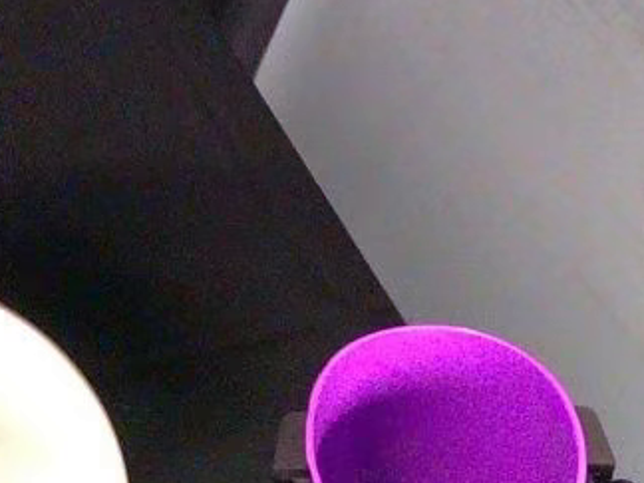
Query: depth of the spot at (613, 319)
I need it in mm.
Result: Approximately 660 mm
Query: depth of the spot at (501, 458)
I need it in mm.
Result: Approximately 165 mm
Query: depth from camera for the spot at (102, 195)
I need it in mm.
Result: Approximately 388 mm
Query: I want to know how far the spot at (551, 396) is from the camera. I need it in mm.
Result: Approximately 153 mm
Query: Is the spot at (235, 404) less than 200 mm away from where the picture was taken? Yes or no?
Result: No
